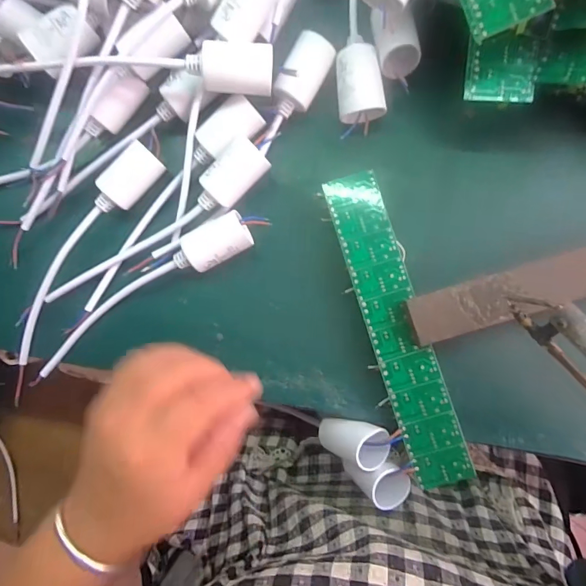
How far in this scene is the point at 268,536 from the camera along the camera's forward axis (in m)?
0.280

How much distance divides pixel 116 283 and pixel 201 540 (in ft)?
0.655

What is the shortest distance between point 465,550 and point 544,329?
159mm

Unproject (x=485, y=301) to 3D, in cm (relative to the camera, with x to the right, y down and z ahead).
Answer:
(11.7, 0.5, 25.4)

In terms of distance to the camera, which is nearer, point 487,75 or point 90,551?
point 90,551

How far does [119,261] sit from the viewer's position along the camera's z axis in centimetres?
30.7

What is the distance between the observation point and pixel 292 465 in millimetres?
338

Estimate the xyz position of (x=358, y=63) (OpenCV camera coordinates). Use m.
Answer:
(0.044, -0.152, 0.276)

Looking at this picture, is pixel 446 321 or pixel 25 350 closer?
pixel 446 321

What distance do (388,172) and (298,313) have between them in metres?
0.118

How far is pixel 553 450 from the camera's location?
26.8 centimetres

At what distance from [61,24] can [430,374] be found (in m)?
0.331

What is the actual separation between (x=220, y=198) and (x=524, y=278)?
0.656ft

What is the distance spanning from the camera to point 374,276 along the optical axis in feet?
0.896

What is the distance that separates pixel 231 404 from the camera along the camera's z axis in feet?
0.743

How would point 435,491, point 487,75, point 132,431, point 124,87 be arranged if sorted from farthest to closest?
point 435,491 > point 124,87 > point 487,75 > point 132,431

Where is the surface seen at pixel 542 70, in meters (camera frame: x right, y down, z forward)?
(0.144, -0.128, 0.241)

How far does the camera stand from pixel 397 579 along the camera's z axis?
207 millimetres

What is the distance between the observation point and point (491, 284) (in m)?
0.255

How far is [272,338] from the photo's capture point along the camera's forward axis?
0.293 metres

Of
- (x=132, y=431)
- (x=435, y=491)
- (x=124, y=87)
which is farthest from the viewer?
(x=435, y=491)

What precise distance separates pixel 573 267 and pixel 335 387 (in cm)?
16.8

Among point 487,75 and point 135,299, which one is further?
point 135,299
